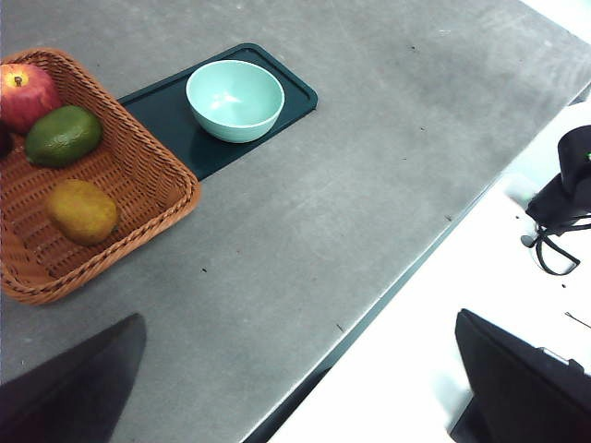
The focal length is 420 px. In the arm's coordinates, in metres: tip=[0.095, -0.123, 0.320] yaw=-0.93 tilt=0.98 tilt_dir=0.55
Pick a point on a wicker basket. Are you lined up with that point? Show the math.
Wicker basket: pixel (148, 198)
Spot straight below the gripper: below the image
Error right in the image ~ -0.140 m
Error up in the image ~ 0.248 m
Image right, in the arm's axes = (cos(yaw), sin(yaw)) = (cos(-0.93), sin(-0.93)) = (0.598, -0.802)
Image up, in the arm's axes = (-sin(yaw), cos(yaw)) = (0.802, 0.598)
Move = error right * image right + error up * image up = -0.140 * (0.598, -0.802) + 0.248 * (0.802, 0.598) = (0.115, 0.261) m
New position = tip + move = (0.095, -0.123) + (0.115, 0.261) = (0.210, 0.138) m
Length of the move = sqrt(0.115**2 + 0.261**2) = 0.285 m
Lined up (within 0.02 m)? 0.285 >= 0.02, so no
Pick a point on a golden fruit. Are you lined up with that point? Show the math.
Golden fruit: pixel (80, 210)
Spot straight below the gripper: below the image
Error right in the image ~ -0.184 m
Error up in the image ~ 0.196 m
Image right, in the arm's axes = (cos(yaw), sin(yaw)) = (cos(-0.93), sin(-0.93)) = (0.598, -0.802)
Image up, in the arm's axes = (-sin(yaw), cos(yaw)) = (0.802, 0.598)
Move = error right * image right + error up * image up = -0.184 * (0.598, -0.802) + 0.196 * (0.802, 0.598) = (0.047, 0.265) m
New position = tip + move = (0.095, -0.123) + (0.047, 0.265) = (0.142, 0.142) m
Length of the move = sqrt(0.047**2 + 0.265**2) = 0.269 m
Lined up (within 0.02 m)? 0.269 >= 0.02, so no
